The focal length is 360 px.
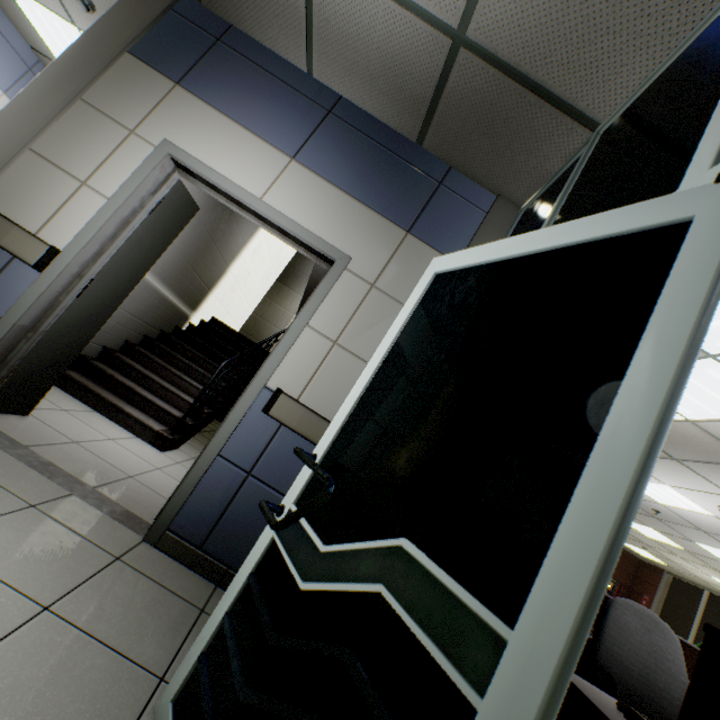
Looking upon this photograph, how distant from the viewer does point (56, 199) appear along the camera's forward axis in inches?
93.8

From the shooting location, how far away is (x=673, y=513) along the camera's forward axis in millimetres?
7094

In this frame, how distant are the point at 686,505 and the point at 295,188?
8.18 meters

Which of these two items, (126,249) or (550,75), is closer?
(550,75)

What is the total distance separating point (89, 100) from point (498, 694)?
12.2 feet

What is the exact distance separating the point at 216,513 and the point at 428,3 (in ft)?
10.3

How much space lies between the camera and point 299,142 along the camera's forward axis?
2680 mm

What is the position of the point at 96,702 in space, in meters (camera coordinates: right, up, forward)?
(-0.83, -1.07, 1.13)

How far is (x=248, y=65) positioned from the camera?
2.73 metres

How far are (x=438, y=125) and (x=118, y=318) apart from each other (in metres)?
4.09

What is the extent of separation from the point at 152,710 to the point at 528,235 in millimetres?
2024

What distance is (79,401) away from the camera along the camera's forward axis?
3.74 metres

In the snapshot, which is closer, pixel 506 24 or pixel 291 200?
pixel 506 24

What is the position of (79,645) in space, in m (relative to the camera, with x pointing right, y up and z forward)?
(-0.99, -1.01, 1.27)

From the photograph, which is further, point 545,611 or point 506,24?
point 506,24

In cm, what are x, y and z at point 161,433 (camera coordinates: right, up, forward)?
(-208, -77, 376)

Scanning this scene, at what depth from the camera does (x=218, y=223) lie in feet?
16.9

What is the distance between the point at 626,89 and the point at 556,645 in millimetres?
2435

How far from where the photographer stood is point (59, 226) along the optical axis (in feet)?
7.72

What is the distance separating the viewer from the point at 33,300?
7.29 ft

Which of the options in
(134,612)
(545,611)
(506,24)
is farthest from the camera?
(506,24)

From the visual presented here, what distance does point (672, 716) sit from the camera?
1.94 meters

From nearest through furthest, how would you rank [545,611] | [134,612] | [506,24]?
[545,611]
[134,612]
[506,24]
